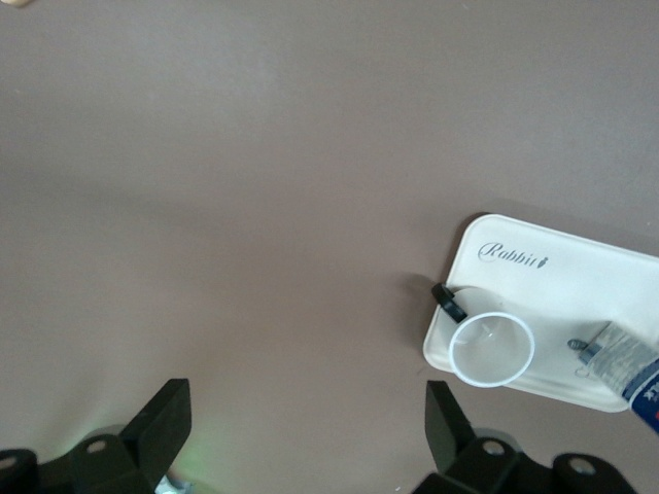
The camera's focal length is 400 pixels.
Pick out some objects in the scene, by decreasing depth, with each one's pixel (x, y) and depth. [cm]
white mug: [490, 345], 52.7 cm
white plastic tray: [566, 286], 50.9 cm
clear plastic bottle: [628, 365], 45.8 cm

